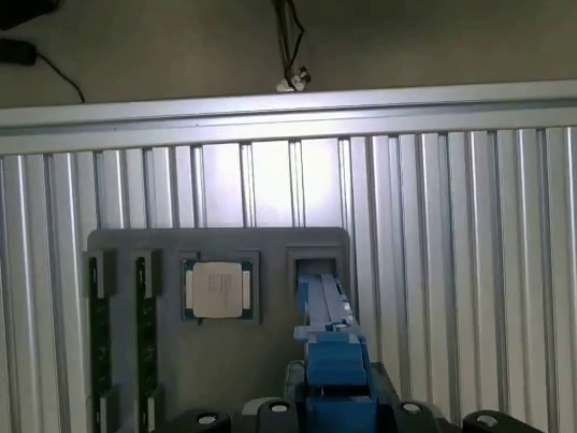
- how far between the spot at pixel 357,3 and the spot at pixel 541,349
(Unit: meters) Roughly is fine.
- 1.07 m.
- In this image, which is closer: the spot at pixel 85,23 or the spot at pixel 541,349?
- The spot at pixel 541,349.
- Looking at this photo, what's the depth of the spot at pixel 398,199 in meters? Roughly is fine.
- 0.34 m.
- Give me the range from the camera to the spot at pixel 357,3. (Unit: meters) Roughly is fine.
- 1.15 m.
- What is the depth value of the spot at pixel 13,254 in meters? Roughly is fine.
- 0.35 m.
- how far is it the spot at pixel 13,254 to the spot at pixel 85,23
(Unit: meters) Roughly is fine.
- 1.08 m.
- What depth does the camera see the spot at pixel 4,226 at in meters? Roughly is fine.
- 0.35 m.
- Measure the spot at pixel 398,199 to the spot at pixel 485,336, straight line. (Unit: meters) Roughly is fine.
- 0.13 m.
